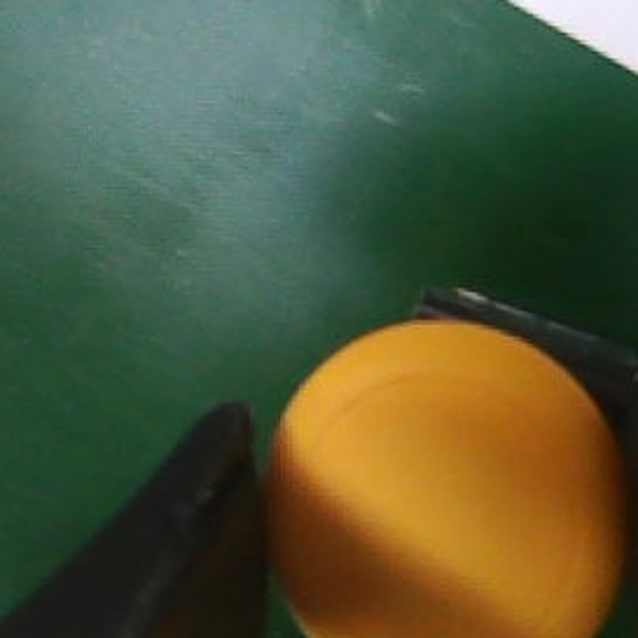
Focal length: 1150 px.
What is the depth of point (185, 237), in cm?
19.2
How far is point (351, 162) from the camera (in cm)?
19.1
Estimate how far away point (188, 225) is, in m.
0.192
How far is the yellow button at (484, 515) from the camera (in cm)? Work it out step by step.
Physical size ≈ 3.4 cm
Edges: (269, 515), (625, 515)
Apparent size = 625 − 269 = 356 px
Distance from the camera = focal length × physical size / apparent size = 1150 × 3.4 / 356 = 11.0 cm
